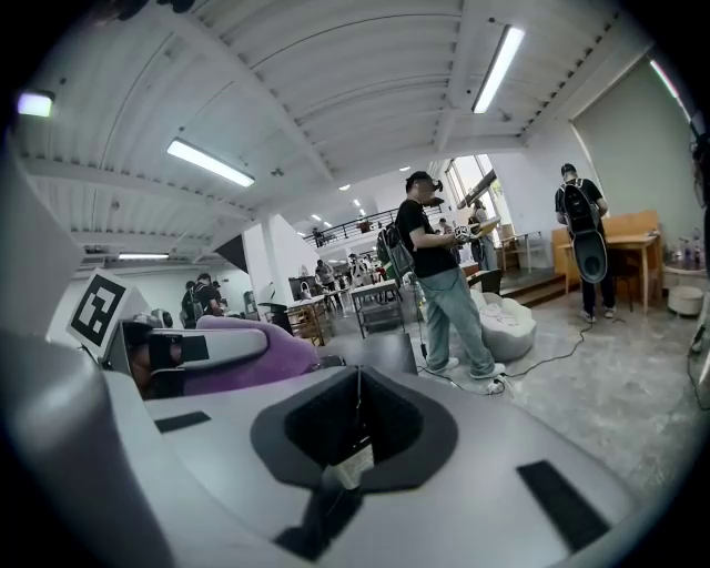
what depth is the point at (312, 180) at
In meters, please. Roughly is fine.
Roughly 2.76m
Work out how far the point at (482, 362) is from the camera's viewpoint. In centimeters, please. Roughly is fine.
Roughly 103cm
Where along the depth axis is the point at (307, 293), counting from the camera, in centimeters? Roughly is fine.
Roughly 309cm
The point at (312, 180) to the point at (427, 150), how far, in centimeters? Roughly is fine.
Roughly 214cm
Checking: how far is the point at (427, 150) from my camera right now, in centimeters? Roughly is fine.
Roughly 235cm
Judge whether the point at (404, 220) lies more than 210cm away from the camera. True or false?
False
